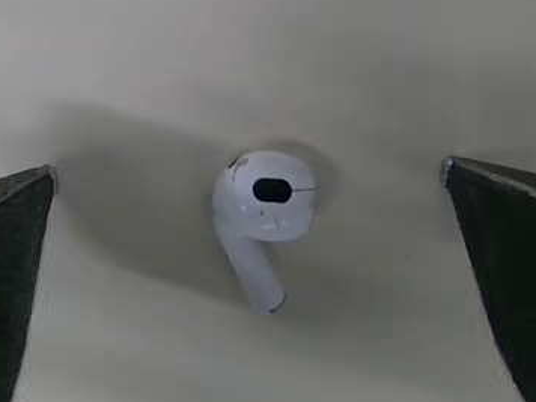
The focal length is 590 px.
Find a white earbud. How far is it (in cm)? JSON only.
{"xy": [265, 188], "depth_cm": 10.6}
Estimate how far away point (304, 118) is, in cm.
10.3
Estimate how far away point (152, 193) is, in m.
0.109
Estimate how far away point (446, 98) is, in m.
0.102
